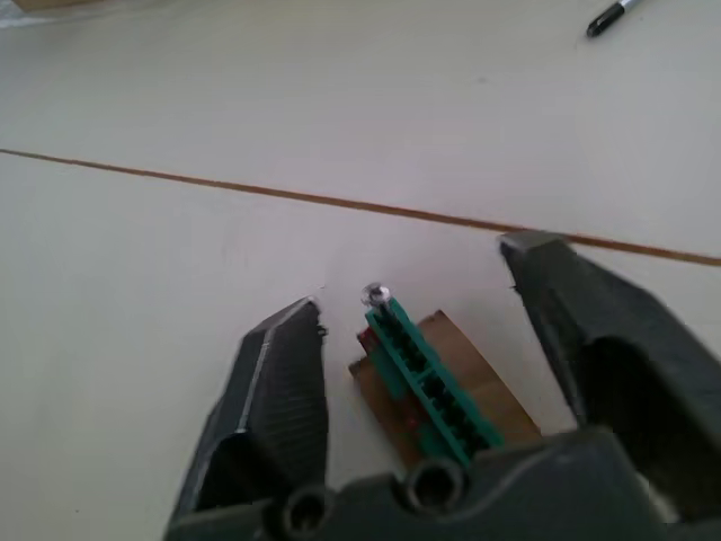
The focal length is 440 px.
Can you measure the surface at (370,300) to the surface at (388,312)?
Approximately 0.6 cm.
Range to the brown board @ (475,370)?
Approximately 9.9 cm.
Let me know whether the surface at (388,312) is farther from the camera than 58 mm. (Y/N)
Y.
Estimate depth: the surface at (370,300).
Approximately 10.9 cm.
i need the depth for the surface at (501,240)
Approximately 10.6 cm.
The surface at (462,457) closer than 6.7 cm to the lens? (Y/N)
N.
